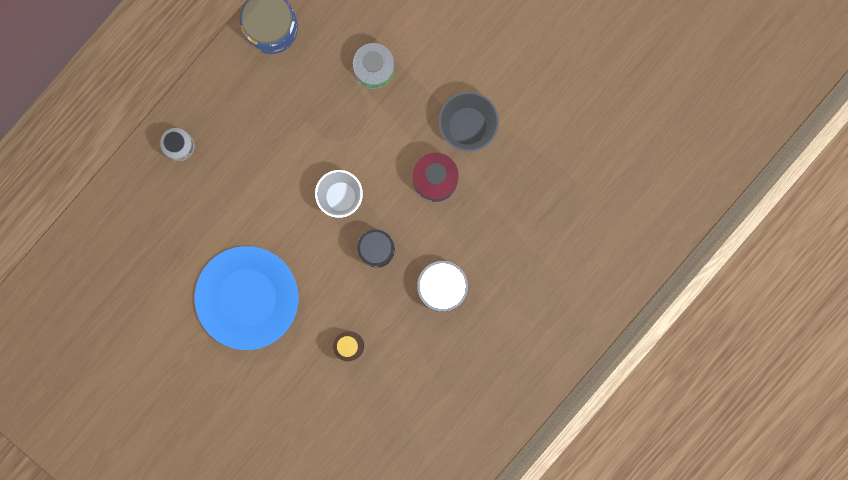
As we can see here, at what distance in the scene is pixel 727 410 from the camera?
5.118 metres

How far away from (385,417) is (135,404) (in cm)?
37.3

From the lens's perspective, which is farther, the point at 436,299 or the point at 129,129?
the point at 129,129

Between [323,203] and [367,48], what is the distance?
23.8 cm

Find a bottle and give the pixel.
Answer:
[373, 65]

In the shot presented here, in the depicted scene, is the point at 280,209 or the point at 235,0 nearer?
the point at 280,209

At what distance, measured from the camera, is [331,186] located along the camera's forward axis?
4.377m

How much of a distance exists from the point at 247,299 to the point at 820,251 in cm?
121.9

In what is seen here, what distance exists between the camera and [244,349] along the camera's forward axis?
4359mm

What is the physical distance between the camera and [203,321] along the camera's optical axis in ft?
14.307

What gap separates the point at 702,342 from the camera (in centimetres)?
512.1

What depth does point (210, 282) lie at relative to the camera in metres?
4.366

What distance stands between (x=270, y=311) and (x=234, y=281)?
0.229 ft

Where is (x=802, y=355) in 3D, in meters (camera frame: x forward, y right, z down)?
(5.121, 0.660, 0.201)

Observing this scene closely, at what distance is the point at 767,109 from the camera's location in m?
4.385

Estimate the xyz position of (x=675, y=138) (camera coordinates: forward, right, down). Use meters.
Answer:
(4.383, 0.375, -0.152)

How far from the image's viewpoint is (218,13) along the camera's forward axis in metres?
5.138
